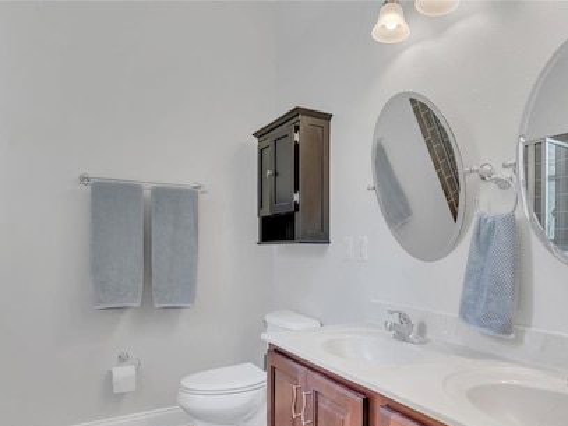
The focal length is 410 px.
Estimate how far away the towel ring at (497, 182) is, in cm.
147.3
